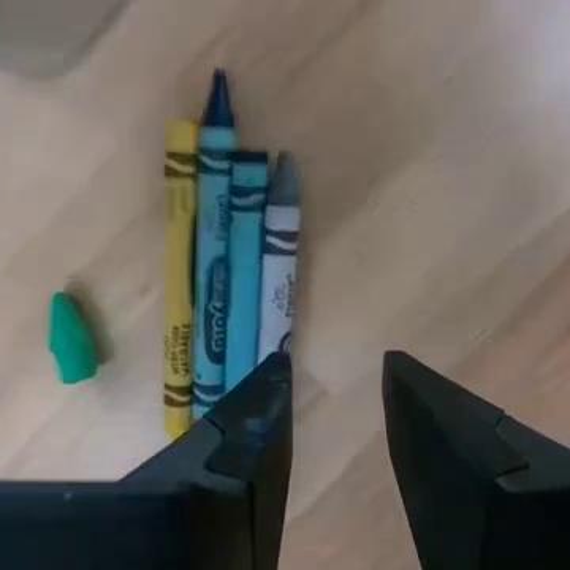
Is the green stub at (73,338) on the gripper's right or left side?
Left

